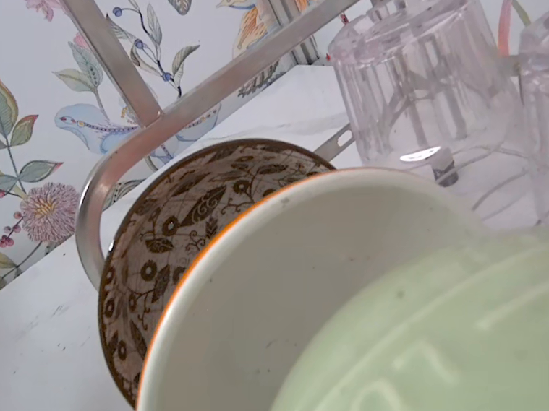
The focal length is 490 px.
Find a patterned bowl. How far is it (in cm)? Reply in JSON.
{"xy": [205, 191], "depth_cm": 19.8}
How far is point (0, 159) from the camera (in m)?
0.67
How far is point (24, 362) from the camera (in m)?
0.46
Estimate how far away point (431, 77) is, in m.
0.20
